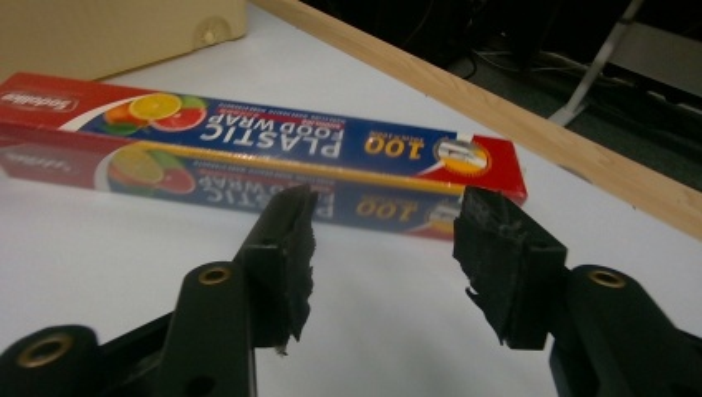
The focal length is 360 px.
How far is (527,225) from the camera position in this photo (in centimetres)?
7.9

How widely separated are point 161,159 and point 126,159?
2.4 centimetres

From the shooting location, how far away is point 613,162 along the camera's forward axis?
0.354m

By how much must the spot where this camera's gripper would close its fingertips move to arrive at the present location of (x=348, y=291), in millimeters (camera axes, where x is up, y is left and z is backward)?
(-49, 10, -102)

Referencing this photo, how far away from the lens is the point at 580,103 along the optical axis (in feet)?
4.978

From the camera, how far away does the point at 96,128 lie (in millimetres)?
213

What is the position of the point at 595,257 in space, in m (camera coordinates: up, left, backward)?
(-0.041, -0.169, -0.247)

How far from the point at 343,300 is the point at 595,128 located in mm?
1749

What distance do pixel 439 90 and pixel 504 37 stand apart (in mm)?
1803

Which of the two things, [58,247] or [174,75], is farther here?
[174,75]

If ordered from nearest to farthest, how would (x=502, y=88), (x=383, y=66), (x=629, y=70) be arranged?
(x=383, y=66) → (x=629, y=70) → (x=502, y=88)

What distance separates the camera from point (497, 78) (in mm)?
1763

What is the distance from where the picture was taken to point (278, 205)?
0.091 metres

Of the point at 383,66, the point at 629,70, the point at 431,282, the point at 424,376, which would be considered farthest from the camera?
the point at 629,70

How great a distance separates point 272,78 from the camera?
1.199ft

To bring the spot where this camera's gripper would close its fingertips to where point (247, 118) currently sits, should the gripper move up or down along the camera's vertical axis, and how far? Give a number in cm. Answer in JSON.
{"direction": "up", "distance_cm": 5.7}

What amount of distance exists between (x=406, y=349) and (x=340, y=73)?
0.287 m

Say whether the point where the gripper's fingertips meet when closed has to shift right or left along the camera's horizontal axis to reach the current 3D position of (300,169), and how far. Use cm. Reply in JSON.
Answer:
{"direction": "left", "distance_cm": 3.7}

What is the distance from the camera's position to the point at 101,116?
0.721ft

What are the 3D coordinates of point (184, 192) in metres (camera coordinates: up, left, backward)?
(0.004, 0.109, -0.235)

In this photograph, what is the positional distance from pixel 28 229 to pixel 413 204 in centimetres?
24.1

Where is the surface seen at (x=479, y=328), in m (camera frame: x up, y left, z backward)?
(-0.075, -0.074, -0.206)

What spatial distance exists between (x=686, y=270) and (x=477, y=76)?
168.5 cm

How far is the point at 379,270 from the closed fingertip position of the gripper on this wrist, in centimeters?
12.0

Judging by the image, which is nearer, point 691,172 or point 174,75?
point 174,75

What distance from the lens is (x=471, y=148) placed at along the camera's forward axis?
0.226 metres

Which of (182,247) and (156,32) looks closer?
(182,247)
